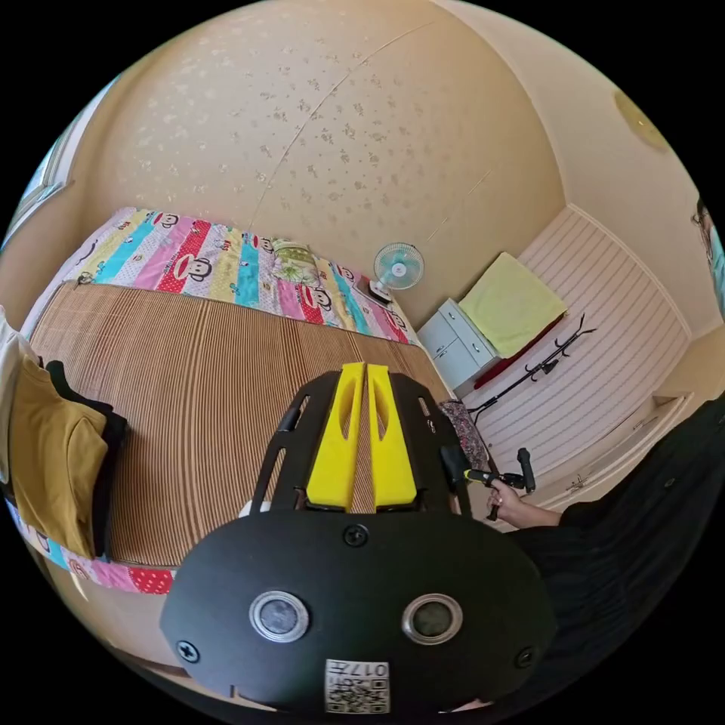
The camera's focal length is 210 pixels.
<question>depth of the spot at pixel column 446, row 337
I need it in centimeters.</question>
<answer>228.6cm.</answer>
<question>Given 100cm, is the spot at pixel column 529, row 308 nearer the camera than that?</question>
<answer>No.</answer>
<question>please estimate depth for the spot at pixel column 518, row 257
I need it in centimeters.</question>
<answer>209.9cm.</answer>
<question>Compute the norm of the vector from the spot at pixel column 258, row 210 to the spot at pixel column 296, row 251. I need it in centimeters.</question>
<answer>39.0cm.</answer>
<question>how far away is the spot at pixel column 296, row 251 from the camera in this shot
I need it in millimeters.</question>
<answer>1151mm.</answer>
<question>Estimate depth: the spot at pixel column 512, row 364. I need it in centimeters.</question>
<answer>202.7cm.</answer>
